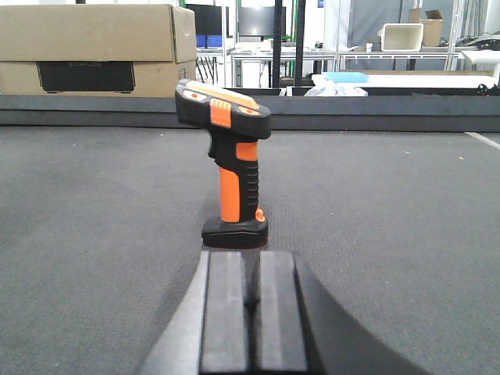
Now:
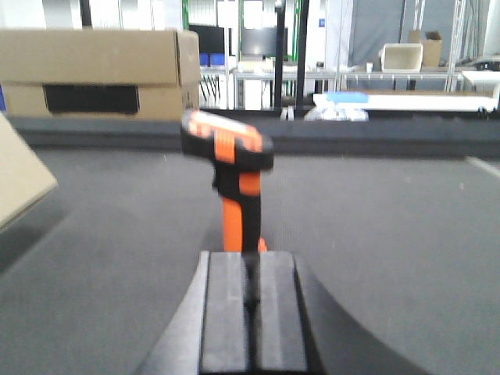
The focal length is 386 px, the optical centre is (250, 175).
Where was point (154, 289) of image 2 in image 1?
[151, 256]
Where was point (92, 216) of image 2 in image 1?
[89, 189]
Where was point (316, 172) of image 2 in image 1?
[314, 146]
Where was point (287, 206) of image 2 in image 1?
[286, 179]
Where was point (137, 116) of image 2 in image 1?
[132, 93]
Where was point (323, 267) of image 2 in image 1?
[321, 234]
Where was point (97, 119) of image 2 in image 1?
[92, 96]
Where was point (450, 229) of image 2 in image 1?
[449, 198]
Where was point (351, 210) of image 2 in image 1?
[349, 181]
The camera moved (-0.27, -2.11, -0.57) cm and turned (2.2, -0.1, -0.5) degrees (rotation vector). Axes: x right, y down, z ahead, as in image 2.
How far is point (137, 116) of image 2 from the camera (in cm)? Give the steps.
Match in image 1: (132, 93)
Lens distortion: small
Without the rotation = (132, 93) rotated by (-2.2, 0.1, 0.5) degrees = (134, 107)
Shift in y = 107 - 116 = -9 px, too small to triangulate
Depth ~ 102.7 cm
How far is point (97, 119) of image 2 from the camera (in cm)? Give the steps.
Match in image 1: (92, 96)
Lens distortion: small
Without the rotation = (92, 96) rotated by (-2.2, 0.1, 0.5) degrees = (95, 110)
Shift in y = 110 - 119 = -9 px, too small to triangulate
Depth ~ 100.4 cm
